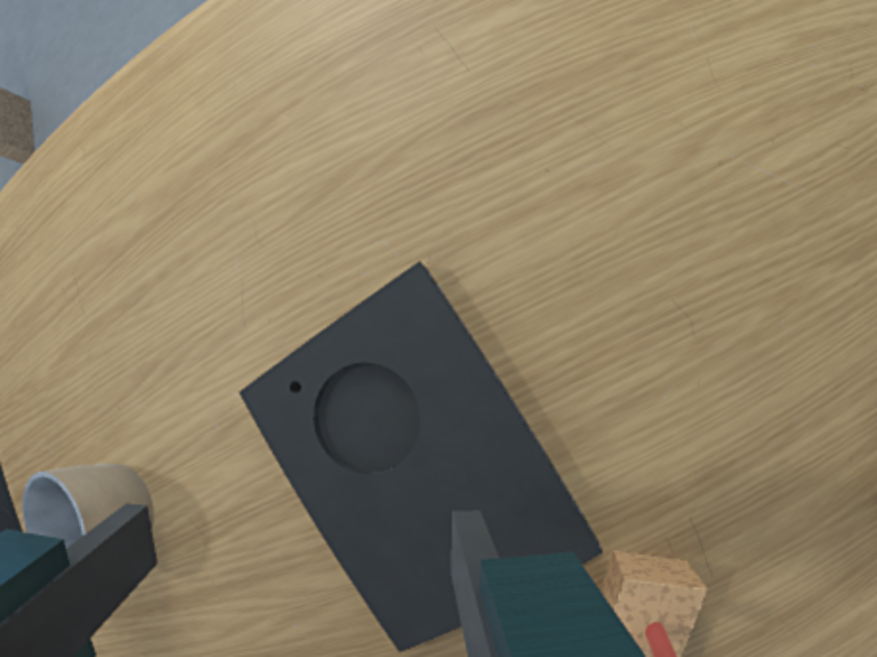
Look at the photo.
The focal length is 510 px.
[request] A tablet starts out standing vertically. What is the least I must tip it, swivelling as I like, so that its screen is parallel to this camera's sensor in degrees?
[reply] 79
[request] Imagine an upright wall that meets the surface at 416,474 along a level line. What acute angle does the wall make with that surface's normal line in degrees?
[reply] 0
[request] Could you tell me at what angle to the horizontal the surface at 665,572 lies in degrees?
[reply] 90
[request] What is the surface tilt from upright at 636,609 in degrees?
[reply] 90
